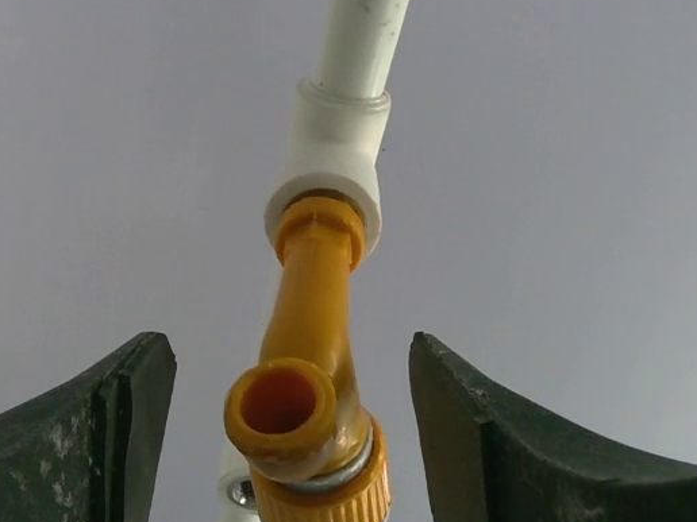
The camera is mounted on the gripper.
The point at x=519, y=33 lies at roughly 59.7 cm from the camera.
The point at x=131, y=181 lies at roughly 59.1 cm from the camera.
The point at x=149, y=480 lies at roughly 12.4 cm from the camera.
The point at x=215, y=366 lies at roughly 65.3 cm from the camera.
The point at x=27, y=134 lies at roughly 56.4 cm from the camera.
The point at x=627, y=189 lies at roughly 64.6 cm from the camera.
